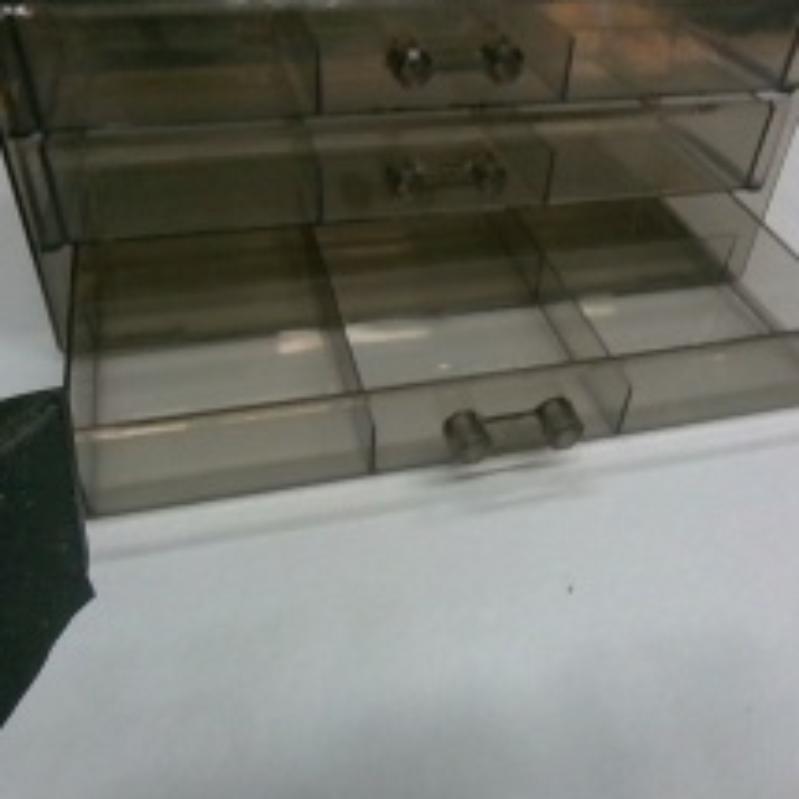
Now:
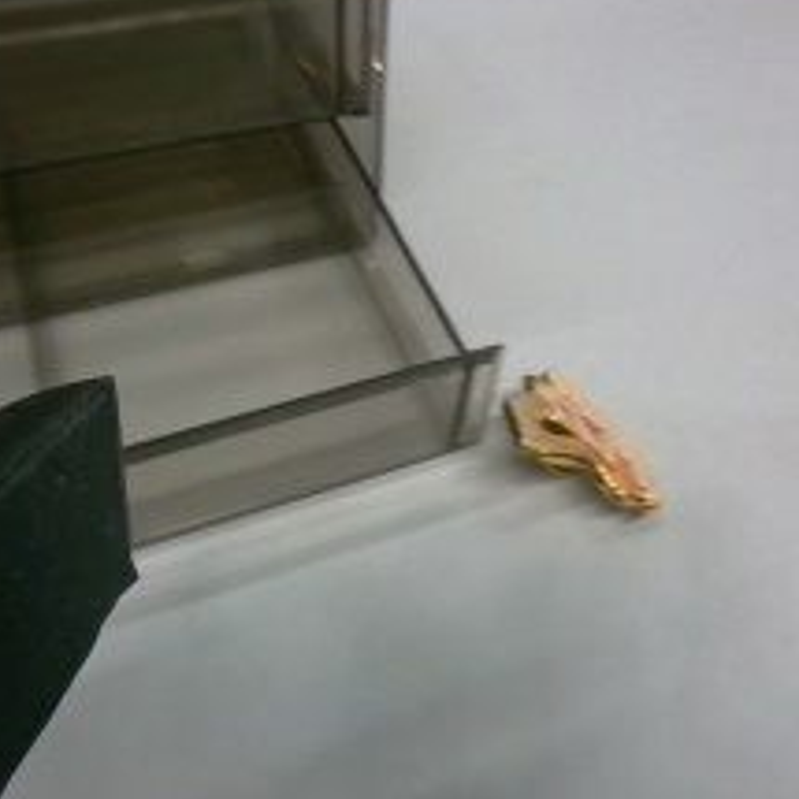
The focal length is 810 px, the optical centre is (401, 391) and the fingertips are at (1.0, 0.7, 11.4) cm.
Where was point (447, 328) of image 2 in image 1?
out of view
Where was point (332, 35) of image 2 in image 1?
[757, 138]
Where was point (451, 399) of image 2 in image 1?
out of view
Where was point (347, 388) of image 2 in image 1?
[776, 335]
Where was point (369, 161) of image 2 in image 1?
[760, 213]
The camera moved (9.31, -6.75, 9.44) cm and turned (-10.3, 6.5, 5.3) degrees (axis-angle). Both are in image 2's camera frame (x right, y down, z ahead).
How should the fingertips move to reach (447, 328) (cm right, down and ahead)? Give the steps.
Same point in image 1: out of view, so can't triangulate
Depth ≈ 18.0 cm
Right of the camera = (x - centre x) · depth / focal length = (447 - 401) · 18.0 / 810 = 1.0 cm
Down from the camera = (y - centre y) · depth / focal length = (328 - 391) · 18.0 / 810 = -1.4 cm
Offset = (right, down, depth) - fingertips = (1.0, -1.4, 18.0) - (1.0, 0.7, 11.4) = (0.0, -2.1, 6.6) cm
Would closing now pinch that exact spot? no
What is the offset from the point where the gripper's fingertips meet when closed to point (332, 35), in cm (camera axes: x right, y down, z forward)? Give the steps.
Same point in image 1: (757, 138)
Lens distortion: small
Corrected for the turn = (757, 138) rotated by (10.3, -6.5, -5.3) degrees = (643, -48)
Disparity in x = 643 - 332 = 311 px
Pixels from centre = 643 - 401 = 242 px
Depth = (focal length · move right - pixels from centre · move ahead) / disparity = (810 · 9.31 - 242 · 9.44) / 311 = (7541.1 - 2284.48) / 311 = 5256.62 / 311 = 16.9 cm
Right of the camera = (x - centre x) · depth / focal length = (332 - 401) · 16.9 / 810 = -1.4 cm
Down from the camera = (y - centre y) · depth / focal length = (35 - 391) · 16.9 / 810 = -7.4 cm
Offset = (right, down, depth) - fingertips = (-1.4, -7.4, 16.9) - (1.0, 0.7, 11.4) = (-2.4, -8.1, 5.5) cm
Would closing now pinch that exact spot? no
